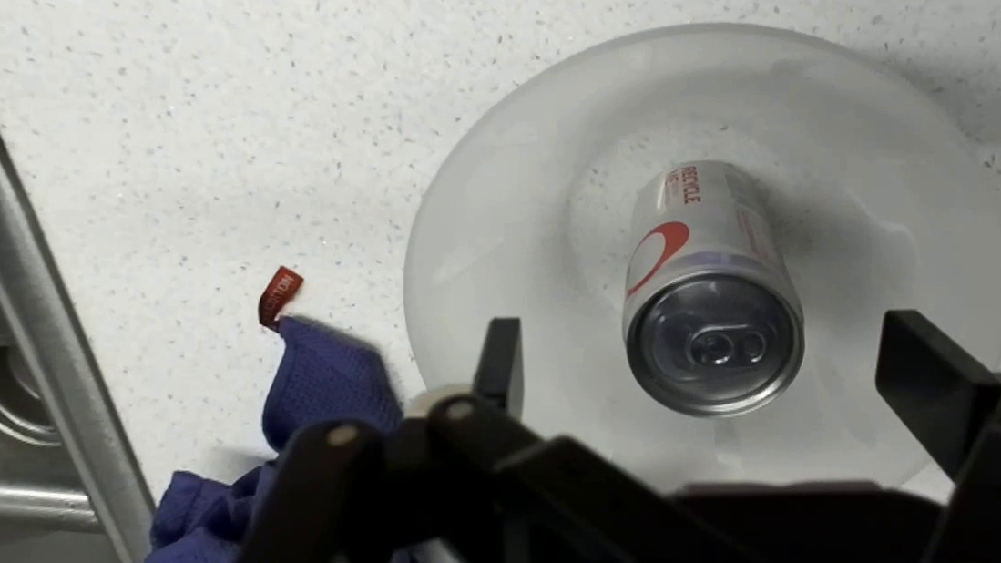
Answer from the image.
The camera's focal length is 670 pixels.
Q: To line the can @ (713, 322) up vertically with the red tag @ (280, 290) in the picture, must the can @ (713, 322) slide to the left? Answer in JSON.
A: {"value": "yes"}
Q: If I nudge the red tag @ (280, 290) closer to the can @ (713, 322), which way does it travel in the photo, right or left? Answer in JSON.
A: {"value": "right"}
Q: With fake shallow focus locked on the nearest part of the scene, which of the red tag @ (280, 290) or the can @ (713, 322) would look softer? Answer in JSON.
A: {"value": "the red tag"}
